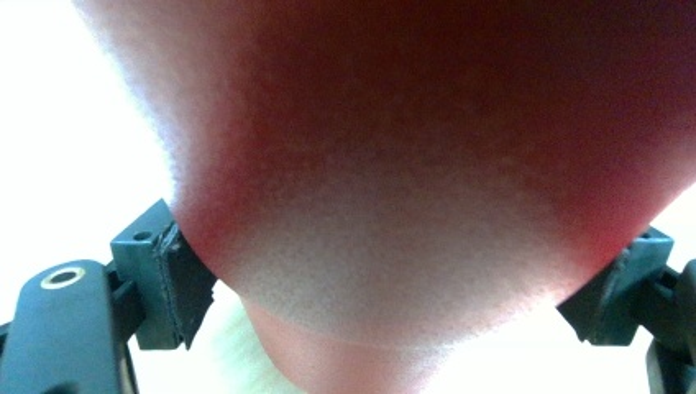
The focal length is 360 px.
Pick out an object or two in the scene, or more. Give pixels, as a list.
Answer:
- red cup (411, 164)

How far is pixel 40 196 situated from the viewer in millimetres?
203

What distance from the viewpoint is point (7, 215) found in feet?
0.631

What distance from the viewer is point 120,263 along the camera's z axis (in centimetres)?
7.1

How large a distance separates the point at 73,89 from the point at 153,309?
279 millimetres

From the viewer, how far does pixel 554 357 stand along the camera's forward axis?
0.549 feet

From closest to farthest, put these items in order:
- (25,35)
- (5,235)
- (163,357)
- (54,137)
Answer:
(163,357)
(5,235)
(54,137)
(25,35)

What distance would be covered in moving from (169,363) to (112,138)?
168mm

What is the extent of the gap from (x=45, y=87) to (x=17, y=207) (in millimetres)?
122

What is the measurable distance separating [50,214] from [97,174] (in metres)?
0.034

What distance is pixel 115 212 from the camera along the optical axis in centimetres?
20.1

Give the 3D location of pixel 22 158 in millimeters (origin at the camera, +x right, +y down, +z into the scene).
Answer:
(-203, -24, 220)

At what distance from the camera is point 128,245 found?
0.069 m

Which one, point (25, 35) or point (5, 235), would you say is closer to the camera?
point (5, 235)

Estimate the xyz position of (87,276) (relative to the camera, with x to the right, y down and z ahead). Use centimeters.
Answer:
(-4.9, 1.5, 6.6)

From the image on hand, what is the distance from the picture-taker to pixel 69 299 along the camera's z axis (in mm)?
61

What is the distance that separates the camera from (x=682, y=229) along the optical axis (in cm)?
22.3

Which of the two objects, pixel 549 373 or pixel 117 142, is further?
pixel 117 142
